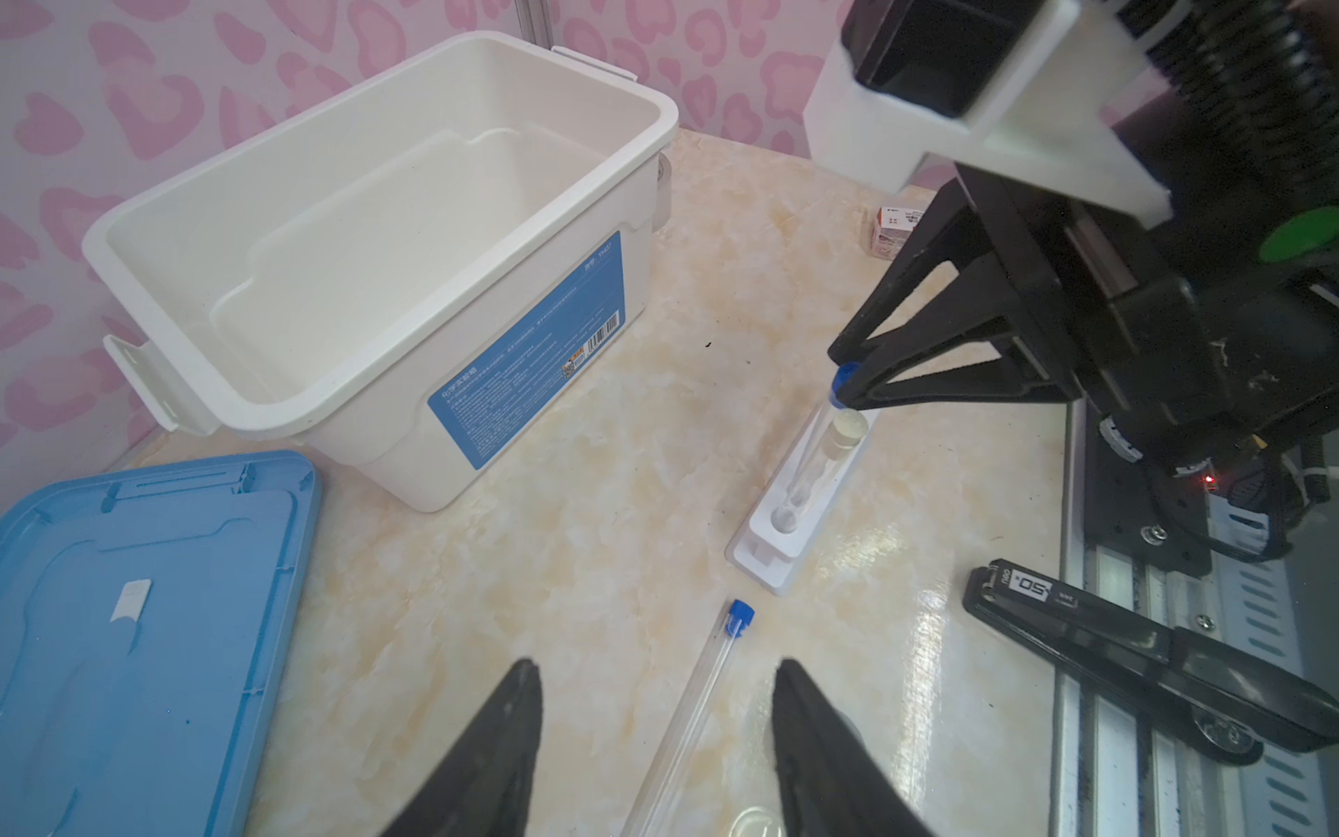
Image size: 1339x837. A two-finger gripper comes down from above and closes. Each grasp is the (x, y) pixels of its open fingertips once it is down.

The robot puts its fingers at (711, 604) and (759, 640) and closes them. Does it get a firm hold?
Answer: Yes

